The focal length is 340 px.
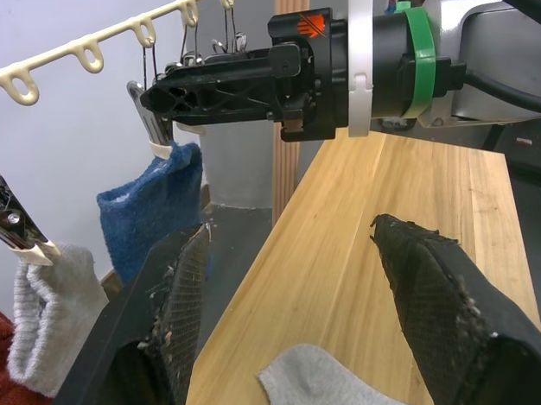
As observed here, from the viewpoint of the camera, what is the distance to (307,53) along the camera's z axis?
15.1cm

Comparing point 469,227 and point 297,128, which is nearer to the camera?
point 297,128

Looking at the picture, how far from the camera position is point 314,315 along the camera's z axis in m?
0.331

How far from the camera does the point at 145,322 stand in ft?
0.198

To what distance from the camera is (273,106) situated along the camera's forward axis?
0.158 metres

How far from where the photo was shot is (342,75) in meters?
0.155

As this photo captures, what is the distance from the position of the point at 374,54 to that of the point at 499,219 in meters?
0.376

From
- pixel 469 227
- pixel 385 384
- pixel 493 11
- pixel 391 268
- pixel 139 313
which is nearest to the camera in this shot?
pixel 139 313

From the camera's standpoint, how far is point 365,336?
31.2 centimetres

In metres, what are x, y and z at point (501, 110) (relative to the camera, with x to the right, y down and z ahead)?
(0.105, -0.042, 0.154)

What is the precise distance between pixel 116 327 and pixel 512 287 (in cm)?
40.3

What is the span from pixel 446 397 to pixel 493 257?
37.6 centimetres

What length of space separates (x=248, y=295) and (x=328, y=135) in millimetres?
224

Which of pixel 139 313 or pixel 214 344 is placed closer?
pixel 139 313

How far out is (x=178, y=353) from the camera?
0.068 metres

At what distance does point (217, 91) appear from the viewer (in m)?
0.155

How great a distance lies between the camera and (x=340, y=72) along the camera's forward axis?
15.4cm

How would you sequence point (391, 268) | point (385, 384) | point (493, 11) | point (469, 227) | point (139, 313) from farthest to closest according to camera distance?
point (469, 227)
point (385, 384)
point (493, 11)
point (391, 268)
point (139, 313)

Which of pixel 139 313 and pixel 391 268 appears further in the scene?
pixel 391 268

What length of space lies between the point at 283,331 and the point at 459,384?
269mm

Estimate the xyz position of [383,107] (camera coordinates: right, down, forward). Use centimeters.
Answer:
(5.4, -4.6, 16.4)

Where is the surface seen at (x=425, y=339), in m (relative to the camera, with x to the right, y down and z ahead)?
(0.035, 0.031, 0.075)

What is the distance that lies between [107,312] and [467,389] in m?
0.070
